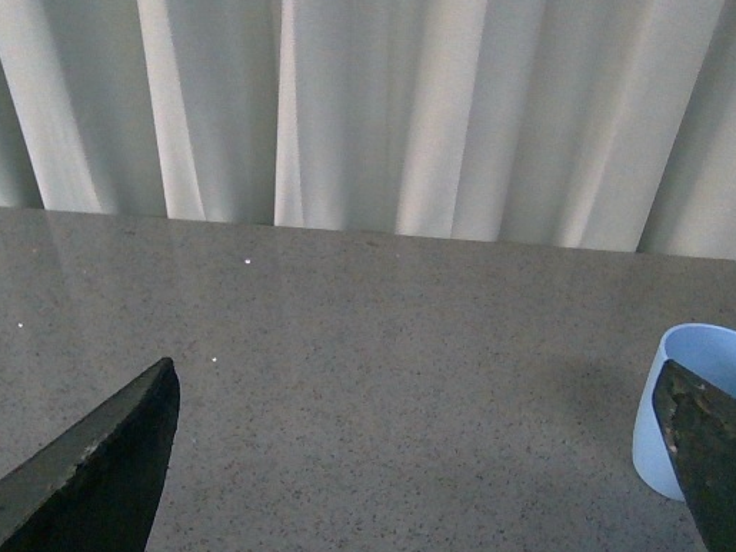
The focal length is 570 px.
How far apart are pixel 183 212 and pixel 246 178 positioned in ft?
0.285

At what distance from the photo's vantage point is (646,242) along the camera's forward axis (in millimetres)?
677

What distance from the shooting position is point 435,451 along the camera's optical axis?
0.411 meters

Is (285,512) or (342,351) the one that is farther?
(342,351)

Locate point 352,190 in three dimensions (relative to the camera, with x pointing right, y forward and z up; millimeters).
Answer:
(-18, 664, 99)

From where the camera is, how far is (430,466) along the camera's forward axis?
15.76 inches

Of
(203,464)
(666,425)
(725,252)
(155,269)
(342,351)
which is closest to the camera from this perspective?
(666,425)

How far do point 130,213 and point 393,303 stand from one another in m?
0.378

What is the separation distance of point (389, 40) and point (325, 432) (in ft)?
1.271

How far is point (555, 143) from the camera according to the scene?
0.622 metres

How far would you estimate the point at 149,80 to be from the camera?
576mm

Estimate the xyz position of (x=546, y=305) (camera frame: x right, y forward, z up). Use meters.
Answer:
(0.178, 0.571, -0.029)

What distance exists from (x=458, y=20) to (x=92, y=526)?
1.752 feet

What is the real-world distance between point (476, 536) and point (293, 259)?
36.0 cm

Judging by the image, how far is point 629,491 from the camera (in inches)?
15.27

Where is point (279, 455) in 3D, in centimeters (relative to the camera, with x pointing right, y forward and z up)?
(-6.2, 40.4, -12.6)

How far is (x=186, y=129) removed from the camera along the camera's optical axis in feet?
1.962

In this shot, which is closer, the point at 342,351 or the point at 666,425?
the point at 666,425

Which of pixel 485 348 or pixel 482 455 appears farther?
pixel 485 348

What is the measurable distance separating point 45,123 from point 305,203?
0.301 m

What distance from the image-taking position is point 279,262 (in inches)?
24.57

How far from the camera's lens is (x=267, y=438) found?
1.364ft

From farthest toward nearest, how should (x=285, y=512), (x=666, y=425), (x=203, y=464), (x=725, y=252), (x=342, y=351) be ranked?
(x=725, y=252) > (x=342, y=351) > (x=203, y=464) > (x=285, y=512) > (x=666, y=425)
